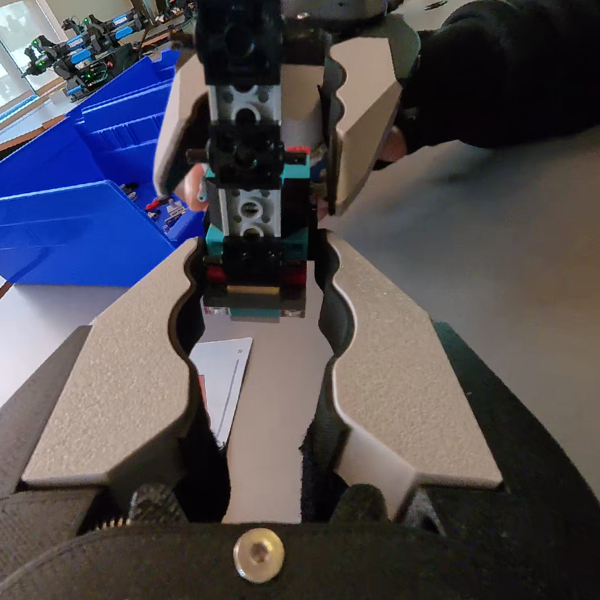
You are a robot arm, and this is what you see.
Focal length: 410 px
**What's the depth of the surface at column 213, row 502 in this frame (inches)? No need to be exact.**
7 in.

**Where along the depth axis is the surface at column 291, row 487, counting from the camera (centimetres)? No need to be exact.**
18 cm.

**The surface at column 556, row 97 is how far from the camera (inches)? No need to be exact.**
11 in.

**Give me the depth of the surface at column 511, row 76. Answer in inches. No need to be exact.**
10 in.

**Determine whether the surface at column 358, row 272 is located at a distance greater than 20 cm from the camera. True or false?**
False.

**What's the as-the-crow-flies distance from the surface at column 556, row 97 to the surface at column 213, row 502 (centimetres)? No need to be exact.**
31 cm.

